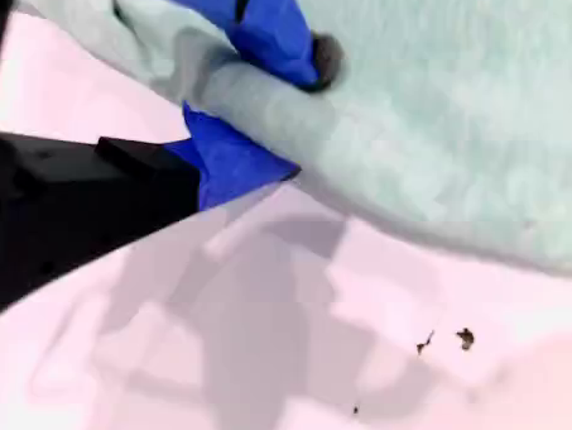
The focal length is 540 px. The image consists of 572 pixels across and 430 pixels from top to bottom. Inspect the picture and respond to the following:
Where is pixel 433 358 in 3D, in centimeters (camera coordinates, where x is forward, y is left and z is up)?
(11.1, -3.0, -3.1)

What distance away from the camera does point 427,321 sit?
0.370 ft

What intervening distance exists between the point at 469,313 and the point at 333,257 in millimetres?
34

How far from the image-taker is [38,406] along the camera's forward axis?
6.45 inches

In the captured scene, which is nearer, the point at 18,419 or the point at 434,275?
the point at 434,275

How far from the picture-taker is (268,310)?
0.13 metres

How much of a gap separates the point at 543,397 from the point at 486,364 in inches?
0.43

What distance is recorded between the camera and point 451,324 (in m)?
0.11

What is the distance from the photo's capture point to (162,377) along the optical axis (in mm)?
145

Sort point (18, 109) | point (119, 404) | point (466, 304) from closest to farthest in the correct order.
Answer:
point (466, 304)
point (119, 404)
point (18, 109)

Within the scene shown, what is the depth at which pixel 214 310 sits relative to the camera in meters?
0.14

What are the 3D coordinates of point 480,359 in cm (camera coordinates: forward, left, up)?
(10.6, -3.8, -3.0)

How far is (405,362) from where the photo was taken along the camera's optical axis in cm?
11.3

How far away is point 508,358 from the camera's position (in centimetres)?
10.3

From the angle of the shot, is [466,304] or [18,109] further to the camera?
[18,109]

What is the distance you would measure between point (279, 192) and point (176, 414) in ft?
0.20

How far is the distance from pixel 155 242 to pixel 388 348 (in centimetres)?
7.5
